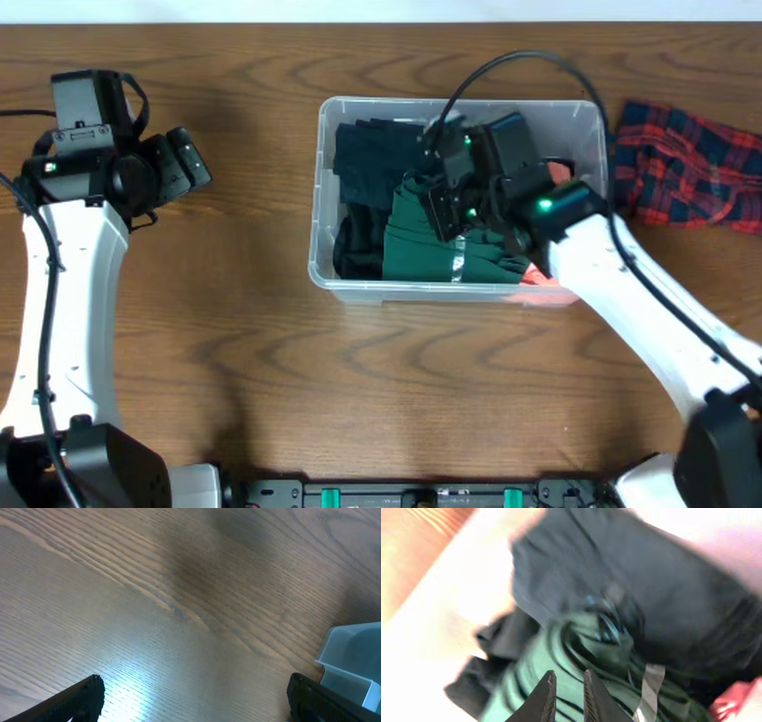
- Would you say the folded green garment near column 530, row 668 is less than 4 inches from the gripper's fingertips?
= Yes
